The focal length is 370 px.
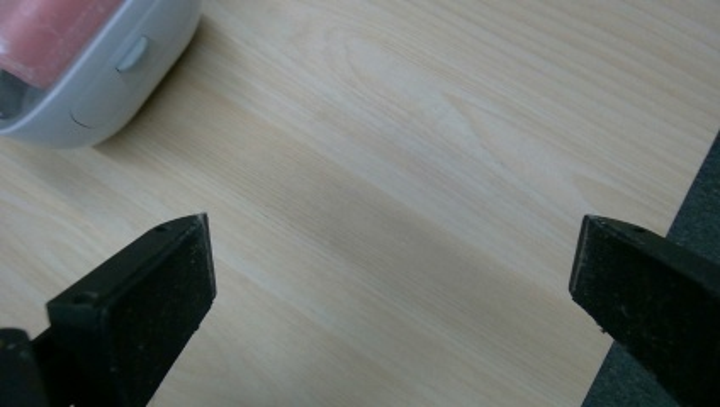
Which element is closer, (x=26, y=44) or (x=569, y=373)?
(x=26, y=44)

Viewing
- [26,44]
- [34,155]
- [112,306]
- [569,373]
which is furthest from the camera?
[34,155]

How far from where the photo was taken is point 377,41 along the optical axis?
22.3 centimetres

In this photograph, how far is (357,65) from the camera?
0.725 ft

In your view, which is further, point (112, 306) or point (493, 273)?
point (493, 273)

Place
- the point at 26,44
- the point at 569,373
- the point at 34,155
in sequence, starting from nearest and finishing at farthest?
the point at 26,44, the point at 569,373, the point at 34,155

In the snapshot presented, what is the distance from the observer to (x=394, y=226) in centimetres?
20.5

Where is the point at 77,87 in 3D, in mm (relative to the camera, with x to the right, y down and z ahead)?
(-132, -54, 171)

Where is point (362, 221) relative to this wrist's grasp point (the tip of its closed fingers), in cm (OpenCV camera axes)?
(-0.7, 0.4, 9.3)

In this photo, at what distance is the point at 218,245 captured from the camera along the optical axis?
0.206m

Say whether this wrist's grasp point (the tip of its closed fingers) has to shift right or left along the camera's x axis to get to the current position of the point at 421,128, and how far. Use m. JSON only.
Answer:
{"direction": "right", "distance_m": 0.027}

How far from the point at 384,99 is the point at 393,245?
86mm

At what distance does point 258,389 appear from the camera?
19.3cm

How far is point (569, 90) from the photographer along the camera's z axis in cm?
21.6

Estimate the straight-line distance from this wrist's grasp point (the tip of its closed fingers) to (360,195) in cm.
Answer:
9.7

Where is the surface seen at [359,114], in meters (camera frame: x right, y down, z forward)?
(0.000, -0.052, 0.216)

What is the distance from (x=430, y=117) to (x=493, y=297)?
0.106 meters

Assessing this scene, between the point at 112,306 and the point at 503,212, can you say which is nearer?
the point at 112,306

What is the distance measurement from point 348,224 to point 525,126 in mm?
117

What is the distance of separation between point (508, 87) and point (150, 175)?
21.6 cm

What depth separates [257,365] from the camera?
0.195 metres

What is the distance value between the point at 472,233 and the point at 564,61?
11.8cm

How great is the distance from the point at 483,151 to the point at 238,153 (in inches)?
5.54

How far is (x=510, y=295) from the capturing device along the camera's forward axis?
197 millimetres

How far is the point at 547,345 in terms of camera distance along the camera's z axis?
19.3 cm

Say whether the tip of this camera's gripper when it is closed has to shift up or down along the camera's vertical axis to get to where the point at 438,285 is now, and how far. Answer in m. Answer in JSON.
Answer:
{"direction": "down", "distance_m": 0.038}

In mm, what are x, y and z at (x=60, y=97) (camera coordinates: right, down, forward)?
(-137, -48, 167)
